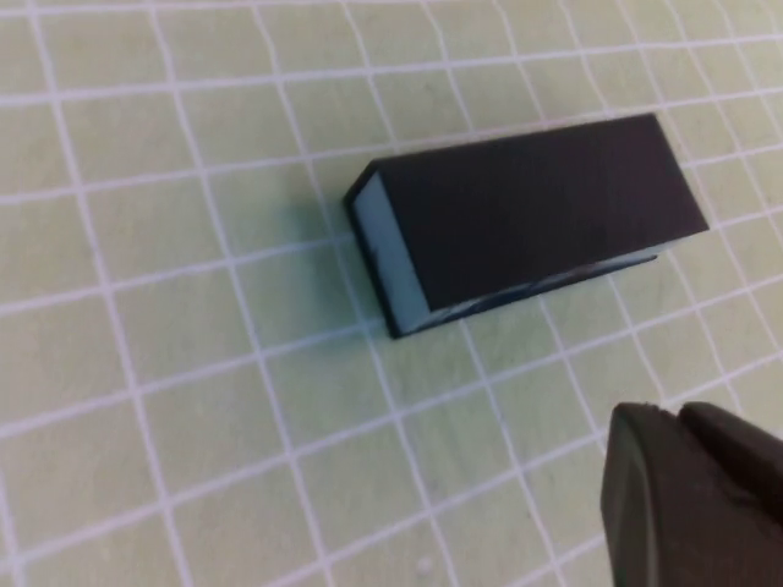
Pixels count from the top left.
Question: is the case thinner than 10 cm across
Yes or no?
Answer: yes

